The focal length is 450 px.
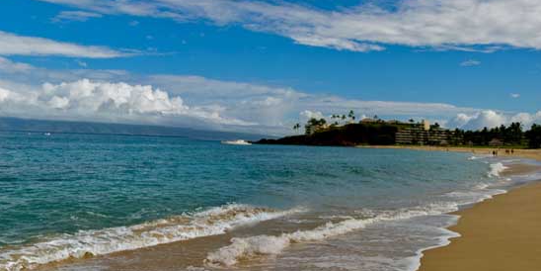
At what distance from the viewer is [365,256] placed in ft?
33.5

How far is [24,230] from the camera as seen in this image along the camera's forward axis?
1206 centimetres

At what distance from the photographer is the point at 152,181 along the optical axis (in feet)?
86.0

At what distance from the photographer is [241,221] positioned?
50.2ft

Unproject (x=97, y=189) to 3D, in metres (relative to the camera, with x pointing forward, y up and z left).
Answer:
(21.60, -2.63, 8.45)

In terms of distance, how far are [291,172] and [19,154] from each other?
32981 millimetres

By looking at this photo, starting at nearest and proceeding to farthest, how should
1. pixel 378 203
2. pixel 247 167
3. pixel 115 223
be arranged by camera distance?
pixel 115 223 < pixel 378 203 < pixel 247 167

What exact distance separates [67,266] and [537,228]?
1226 cm

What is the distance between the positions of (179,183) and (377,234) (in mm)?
15405

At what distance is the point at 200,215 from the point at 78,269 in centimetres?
710

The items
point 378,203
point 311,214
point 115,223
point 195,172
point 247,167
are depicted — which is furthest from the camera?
point 247,167

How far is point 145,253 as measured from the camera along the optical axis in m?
10.5

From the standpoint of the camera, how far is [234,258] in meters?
9.87

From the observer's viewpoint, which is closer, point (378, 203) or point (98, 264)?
point (98, 264)

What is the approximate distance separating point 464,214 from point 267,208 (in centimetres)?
745

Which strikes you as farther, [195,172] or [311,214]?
[195,172]

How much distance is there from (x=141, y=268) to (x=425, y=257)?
613 centimetres

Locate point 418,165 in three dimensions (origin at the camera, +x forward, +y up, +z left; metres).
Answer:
(55.75, -3.73, -17.92)

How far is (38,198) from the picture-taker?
17878 mm

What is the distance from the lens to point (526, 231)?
40.9ft

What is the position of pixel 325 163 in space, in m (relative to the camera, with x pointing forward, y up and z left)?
(56.70, -3.57, -6.80)

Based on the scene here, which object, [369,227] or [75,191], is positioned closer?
[369,227]

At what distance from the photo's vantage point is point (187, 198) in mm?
20000
